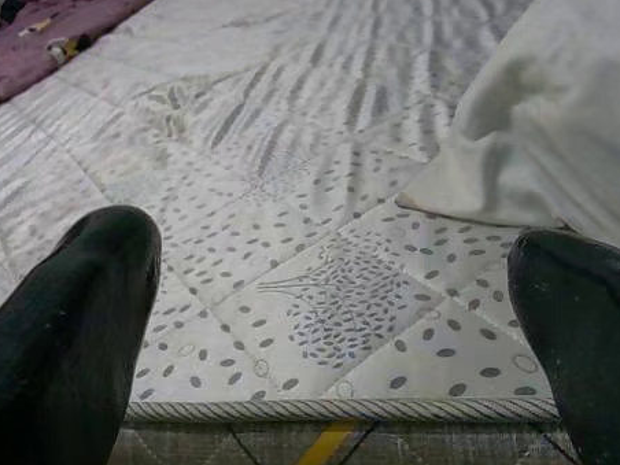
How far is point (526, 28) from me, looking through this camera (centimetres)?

30.8 centimetres.

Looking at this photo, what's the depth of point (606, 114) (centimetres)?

26.6 centimetres.

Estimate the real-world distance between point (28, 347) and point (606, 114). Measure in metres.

0.277 metres.

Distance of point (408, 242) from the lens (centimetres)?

35.6 centimetres.

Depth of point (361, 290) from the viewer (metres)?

0.330 metres.

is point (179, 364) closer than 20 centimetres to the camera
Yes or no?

No.

